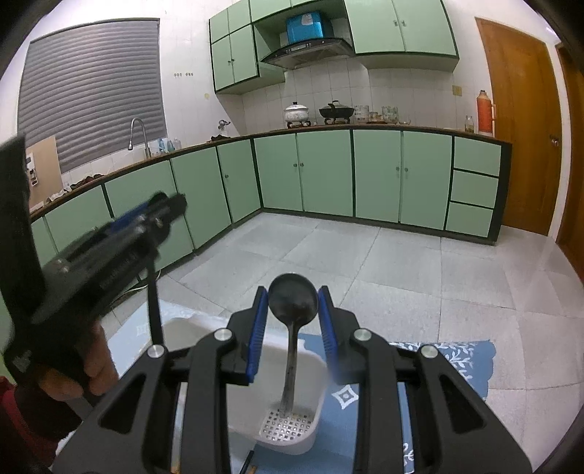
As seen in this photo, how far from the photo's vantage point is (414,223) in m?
1.504

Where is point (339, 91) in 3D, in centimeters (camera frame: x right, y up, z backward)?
(44.2, 140.9, -177.7)

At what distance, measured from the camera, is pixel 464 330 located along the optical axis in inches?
28.10

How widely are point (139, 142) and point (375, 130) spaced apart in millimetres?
1905

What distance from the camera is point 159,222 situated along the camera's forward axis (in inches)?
5.26

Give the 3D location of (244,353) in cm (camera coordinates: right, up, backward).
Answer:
(-1.8, -4.2, -7.2)

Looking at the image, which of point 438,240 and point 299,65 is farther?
point 299,65

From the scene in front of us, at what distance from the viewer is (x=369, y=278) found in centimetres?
116.3

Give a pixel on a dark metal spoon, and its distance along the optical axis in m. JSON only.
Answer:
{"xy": [293, 303], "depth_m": 0.114}

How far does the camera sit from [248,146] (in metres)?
1.918

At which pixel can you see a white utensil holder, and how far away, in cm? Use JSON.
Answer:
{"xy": [314, 368], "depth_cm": 13.4}

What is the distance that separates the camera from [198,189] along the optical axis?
1523 millimetres

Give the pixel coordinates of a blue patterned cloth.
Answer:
[456,365]

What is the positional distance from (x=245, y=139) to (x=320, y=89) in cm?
91.2

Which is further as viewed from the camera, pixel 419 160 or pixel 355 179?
pixel 355 179

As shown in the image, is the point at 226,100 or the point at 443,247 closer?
the point at 443,247

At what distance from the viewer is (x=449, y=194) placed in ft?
4.125

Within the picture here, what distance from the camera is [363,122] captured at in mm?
1467

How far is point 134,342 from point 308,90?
7.836ft

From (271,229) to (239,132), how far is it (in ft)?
4.622
